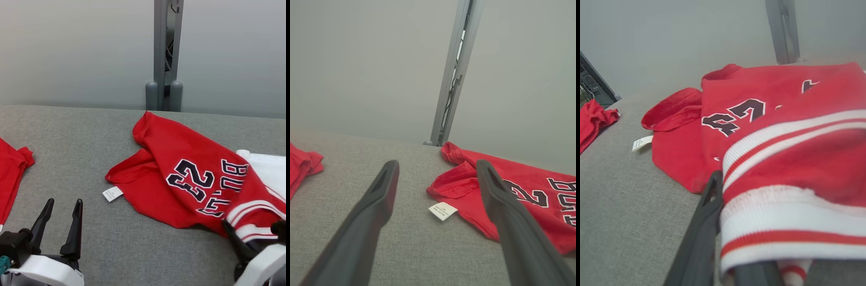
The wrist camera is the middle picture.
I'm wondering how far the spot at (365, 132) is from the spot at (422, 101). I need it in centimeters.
23.7 cm.

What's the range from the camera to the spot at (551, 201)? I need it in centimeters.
31.1 cm.

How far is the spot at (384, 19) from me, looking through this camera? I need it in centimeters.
56.6 cm.

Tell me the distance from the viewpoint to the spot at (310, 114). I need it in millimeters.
686 mm.

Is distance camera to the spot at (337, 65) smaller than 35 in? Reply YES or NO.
YES.

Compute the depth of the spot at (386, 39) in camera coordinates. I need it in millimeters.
592 mm.

